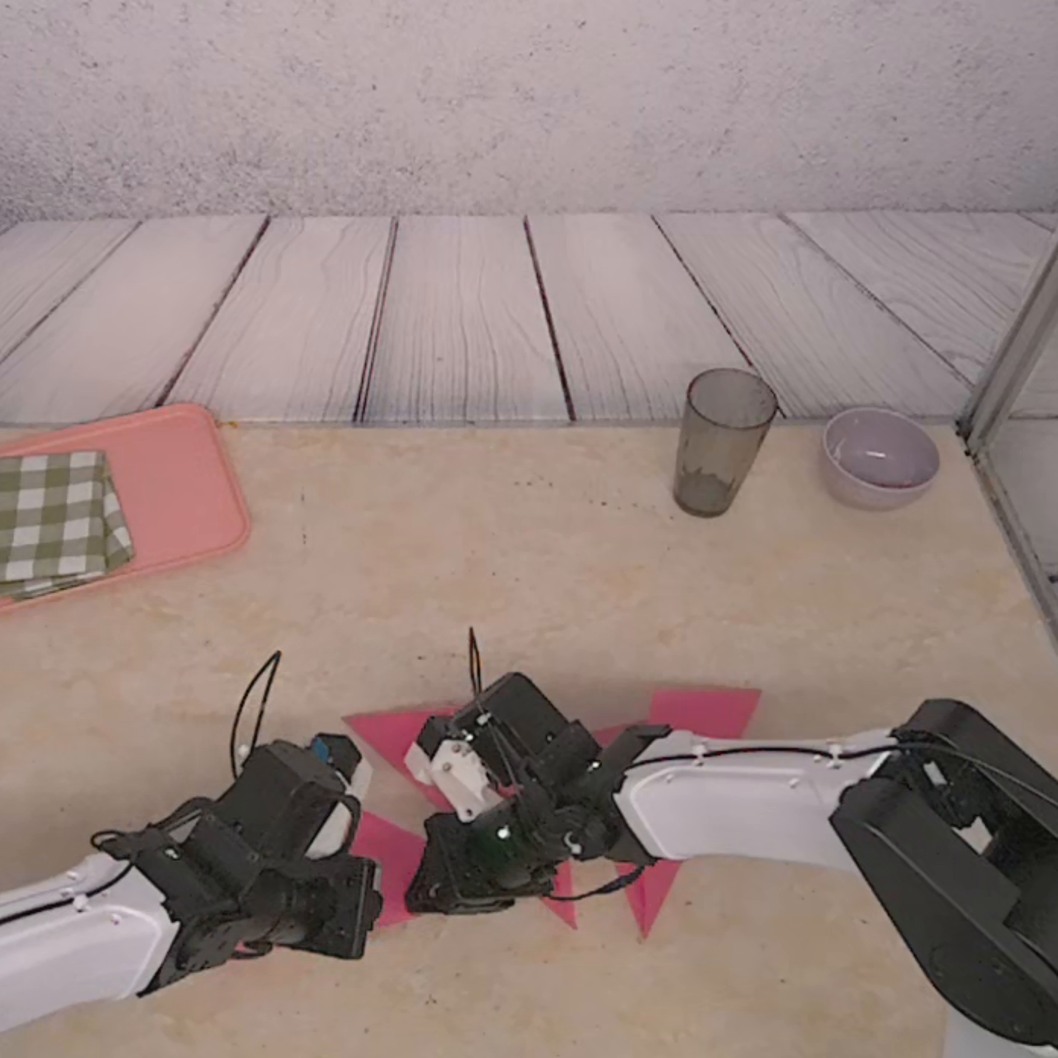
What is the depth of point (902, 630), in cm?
107.1
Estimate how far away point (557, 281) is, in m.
1.144
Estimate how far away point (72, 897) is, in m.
0.581
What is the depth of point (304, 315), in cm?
116.7
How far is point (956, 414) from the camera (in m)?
1.260
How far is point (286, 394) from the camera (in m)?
1.242
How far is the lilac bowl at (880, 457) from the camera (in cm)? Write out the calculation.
Endpoints: (820, 457), (940, 457)
True span: about 11.8 cm
Apparent span = 940 - 820 = 120 px
Focal length: about 1150 px
Depth = focal length * true span / apparent span = 1150 * 11.8 / 120 = 113.1 cm
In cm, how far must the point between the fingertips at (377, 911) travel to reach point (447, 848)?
9.6
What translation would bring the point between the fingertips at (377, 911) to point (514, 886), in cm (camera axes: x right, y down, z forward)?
9.7, -3.6, -5.4
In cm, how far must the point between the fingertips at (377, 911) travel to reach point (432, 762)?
11.8
